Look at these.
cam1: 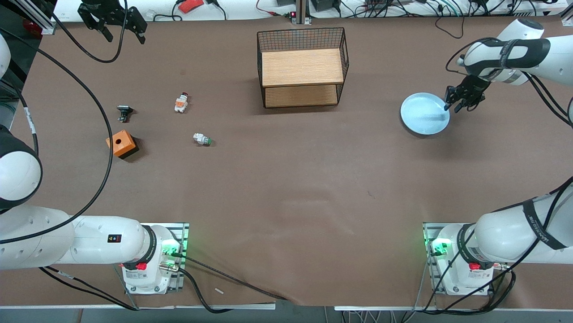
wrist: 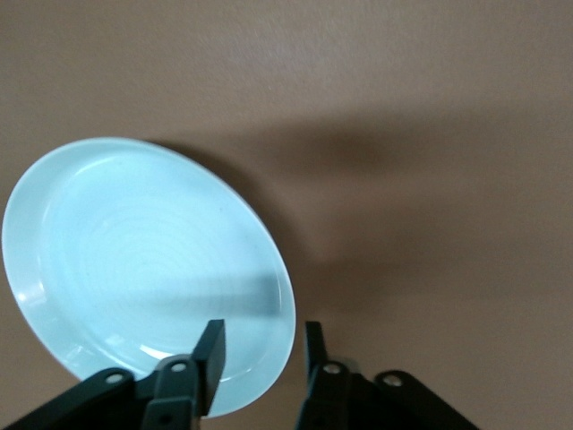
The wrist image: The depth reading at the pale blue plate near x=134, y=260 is 22 cm.
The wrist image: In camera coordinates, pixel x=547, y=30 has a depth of 15 cm.
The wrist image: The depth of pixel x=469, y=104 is 17 cm.
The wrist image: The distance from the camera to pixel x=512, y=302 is 20 cm.
